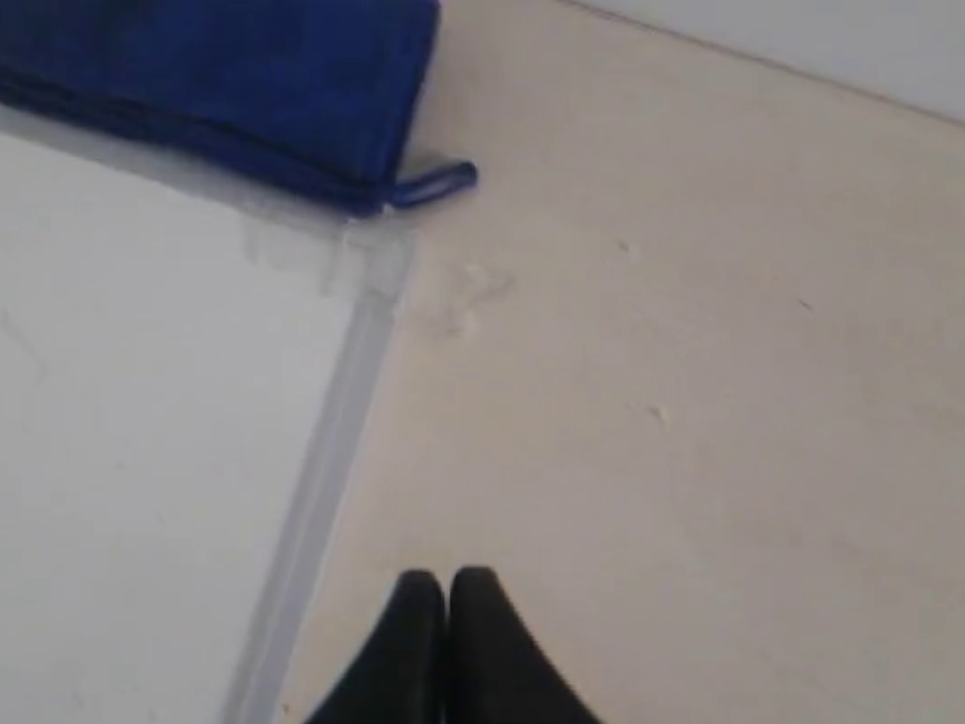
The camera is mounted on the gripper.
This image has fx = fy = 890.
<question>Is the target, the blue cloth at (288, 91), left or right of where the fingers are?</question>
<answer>left</answer>
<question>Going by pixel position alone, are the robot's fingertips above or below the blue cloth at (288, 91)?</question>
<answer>below</answer>
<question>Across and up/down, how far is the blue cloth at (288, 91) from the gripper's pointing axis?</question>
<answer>left: 5.1 centimetres, then up: 6.4 centimetres</answer>
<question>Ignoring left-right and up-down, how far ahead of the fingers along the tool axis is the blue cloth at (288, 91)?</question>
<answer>20.7 centimetres</answer>
